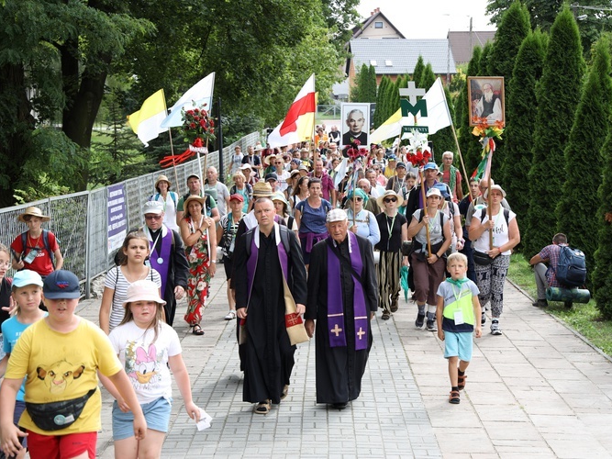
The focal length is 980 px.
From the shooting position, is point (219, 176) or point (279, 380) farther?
point (219, 176)

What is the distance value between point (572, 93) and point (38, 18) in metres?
10.1

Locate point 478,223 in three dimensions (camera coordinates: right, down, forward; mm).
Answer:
(2193, -76, 12413)

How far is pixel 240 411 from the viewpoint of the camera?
28.9 ft

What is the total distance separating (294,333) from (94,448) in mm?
3332

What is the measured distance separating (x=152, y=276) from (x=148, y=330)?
230cm

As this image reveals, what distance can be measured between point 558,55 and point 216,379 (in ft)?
38.6

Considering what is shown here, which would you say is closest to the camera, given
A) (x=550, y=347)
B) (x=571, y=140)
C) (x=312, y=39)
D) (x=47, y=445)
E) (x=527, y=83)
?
(x=47, y=445)

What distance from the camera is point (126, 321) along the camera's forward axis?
611 cm

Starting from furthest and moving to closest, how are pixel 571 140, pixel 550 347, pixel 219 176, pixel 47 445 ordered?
pixel 219 176 → pixel 571 140 → pixel 550 347 → pixel 47 445

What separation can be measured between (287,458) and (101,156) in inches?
514

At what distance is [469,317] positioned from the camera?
30.4 ft

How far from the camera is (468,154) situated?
25311 millimetres

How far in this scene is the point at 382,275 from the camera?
44.2 feet

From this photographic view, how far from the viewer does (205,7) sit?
24755 millimetres

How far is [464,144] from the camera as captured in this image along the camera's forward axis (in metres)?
26.5

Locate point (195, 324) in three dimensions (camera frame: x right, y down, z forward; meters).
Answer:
(-1.42, 1.22, 12.58)

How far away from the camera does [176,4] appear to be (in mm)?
24167

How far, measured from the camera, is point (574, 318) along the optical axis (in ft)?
44.6

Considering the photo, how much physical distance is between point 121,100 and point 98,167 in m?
9.82

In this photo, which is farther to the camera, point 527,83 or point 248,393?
point 527,83

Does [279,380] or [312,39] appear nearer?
[279,380]

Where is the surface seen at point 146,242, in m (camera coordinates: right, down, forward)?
(-1.32, 0.11, 8.09)
